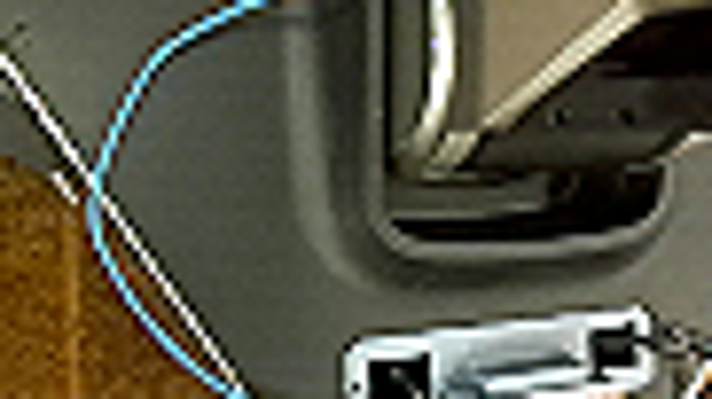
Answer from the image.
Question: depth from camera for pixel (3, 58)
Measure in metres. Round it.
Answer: 0.34

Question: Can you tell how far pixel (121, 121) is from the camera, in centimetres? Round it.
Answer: 36

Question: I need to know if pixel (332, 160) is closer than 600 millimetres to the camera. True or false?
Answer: true

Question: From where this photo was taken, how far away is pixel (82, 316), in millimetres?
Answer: 677

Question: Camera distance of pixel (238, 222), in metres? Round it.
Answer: 0.39

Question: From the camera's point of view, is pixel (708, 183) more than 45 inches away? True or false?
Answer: false

